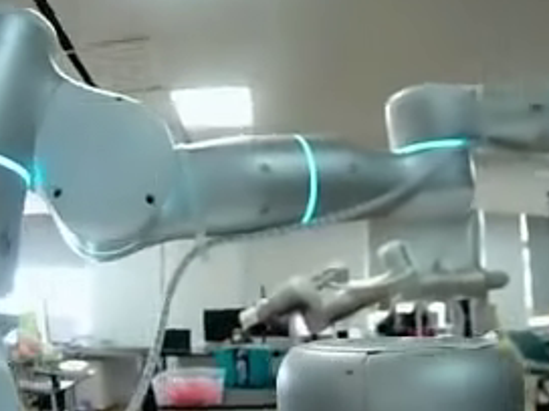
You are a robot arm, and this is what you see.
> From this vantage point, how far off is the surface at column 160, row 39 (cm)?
Roughly 251.4 cm.
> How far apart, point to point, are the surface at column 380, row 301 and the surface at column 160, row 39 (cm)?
Roughly 209.8 cm.
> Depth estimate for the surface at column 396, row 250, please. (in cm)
Roughly 140.7 cm.
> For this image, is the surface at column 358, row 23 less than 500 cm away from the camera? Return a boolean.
True
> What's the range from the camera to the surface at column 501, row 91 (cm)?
Roughly 46.2 cm.
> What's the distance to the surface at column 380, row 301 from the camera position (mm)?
Roughly 1416 mm.
